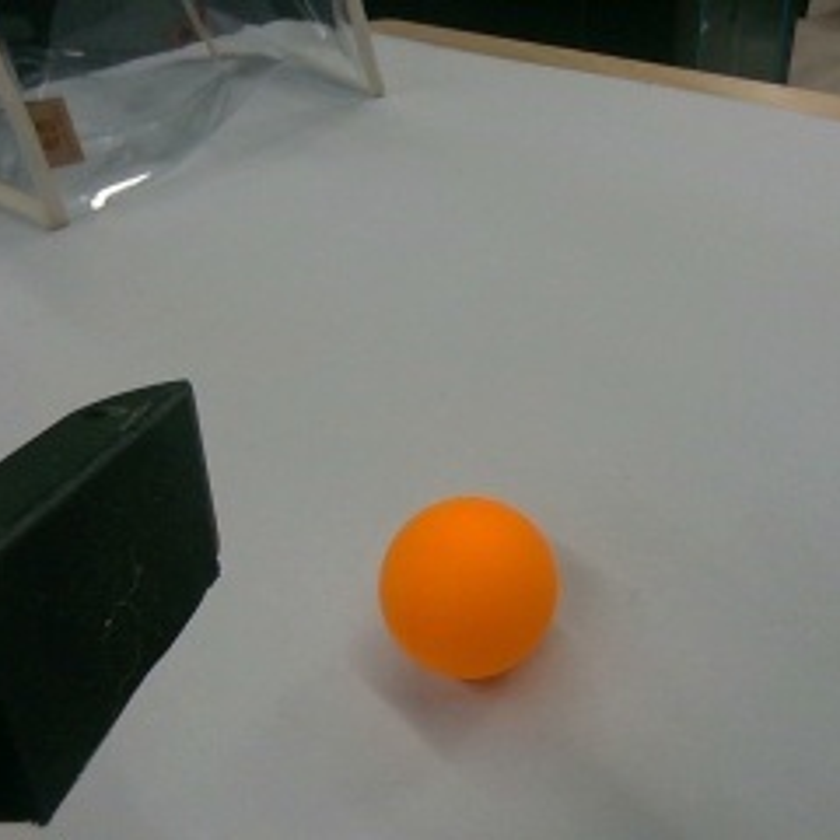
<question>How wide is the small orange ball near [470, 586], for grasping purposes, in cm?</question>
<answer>approx. 3.9 cm</answer>
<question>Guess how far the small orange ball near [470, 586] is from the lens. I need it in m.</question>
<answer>approx. 0.159 m</answer>
